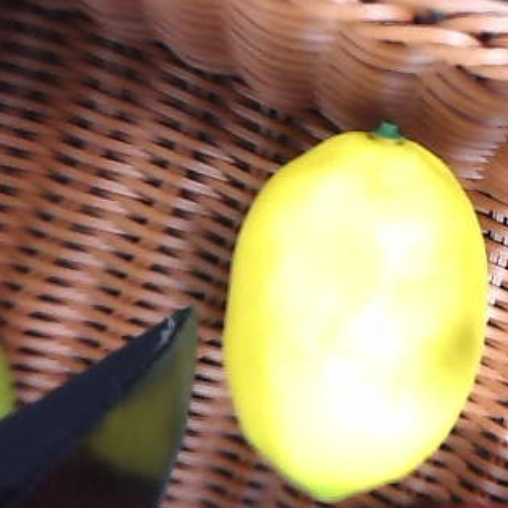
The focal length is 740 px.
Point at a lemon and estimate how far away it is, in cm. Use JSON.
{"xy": [353, 314], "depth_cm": 14.1}
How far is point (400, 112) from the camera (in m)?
0.171
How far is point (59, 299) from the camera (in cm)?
19.8
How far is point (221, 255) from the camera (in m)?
0.201
